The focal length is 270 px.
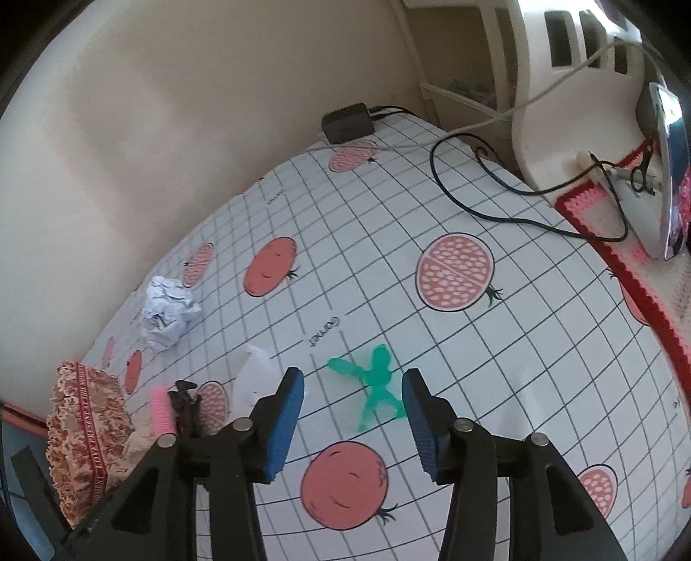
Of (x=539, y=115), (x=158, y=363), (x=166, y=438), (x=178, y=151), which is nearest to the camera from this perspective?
(x=166, y=438)

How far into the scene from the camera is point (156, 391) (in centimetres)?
21.1

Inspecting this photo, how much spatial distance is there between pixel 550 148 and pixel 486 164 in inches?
3.20

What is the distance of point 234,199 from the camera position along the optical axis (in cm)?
36.7

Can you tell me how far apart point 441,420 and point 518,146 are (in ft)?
0.878

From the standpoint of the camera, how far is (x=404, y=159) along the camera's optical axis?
10.58 inches

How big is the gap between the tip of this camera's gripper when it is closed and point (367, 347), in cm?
6.3

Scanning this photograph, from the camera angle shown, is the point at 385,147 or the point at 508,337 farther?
the point at 385,147

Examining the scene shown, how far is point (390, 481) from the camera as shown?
0.143 m

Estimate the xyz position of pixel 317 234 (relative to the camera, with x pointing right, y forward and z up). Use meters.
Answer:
(-0.032, 0.261, 0.070)

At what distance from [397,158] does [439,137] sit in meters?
0.066

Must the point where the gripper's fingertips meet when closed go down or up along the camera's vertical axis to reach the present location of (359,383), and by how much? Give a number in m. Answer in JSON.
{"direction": "down", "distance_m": 0.021}

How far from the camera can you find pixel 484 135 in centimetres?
29.2

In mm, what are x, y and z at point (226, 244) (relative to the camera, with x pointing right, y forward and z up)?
(-164, 320, 77)

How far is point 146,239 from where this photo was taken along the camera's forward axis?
0.395 m

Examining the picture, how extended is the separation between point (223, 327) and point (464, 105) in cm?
43.9

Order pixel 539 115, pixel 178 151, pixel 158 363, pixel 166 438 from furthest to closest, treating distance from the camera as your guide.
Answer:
pixel 178 151, pixel 158 363, pixel 539 115, pixel 166 438

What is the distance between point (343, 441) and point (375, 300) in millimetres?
109

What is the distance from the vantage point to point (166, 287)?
0.251 metres

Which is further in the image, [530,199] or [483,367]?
[530,199]

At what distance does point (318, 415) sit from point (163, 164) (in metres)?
0.447

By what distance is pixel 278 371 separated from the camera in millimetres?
209

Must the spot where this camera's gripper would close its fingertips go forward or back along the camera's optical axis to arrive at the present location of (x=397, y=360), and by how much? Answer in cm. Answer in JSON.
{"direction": "forward", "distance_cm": 5.0}

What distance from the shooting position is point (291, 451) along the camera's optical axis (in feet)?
0.576

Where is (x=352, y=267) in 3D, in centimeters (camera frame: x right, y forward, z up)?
(0.2, 22.8, 3.0)

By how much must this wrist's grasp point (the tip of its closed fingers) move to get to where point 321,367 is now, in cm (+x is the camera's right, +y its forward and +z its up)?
(-2.2, 6.8, -1.3)

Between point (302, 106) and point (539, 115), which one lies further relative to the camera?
point (302, 106)
